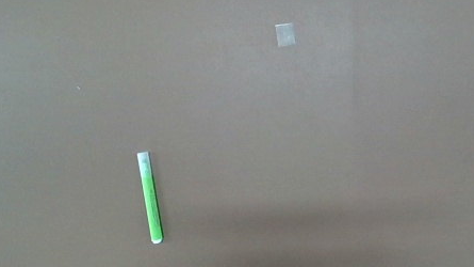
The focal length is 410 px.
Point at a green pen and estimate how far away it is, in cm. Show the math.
Location: (145, 160)
Endpoints: (142, 153), (158, 242)
Apparent size = sqrt((158 - 142)^2 + (242 - 153)^2) = 90 px
Real size: about 13.1 cm
Distance = focal length * real size / apparent size = 410 * 13.1 / 90 = 59.7 cm
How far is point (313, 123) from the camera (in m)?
0.573
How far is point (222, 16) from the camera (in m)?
0.567
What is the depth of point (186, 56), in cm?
57.4
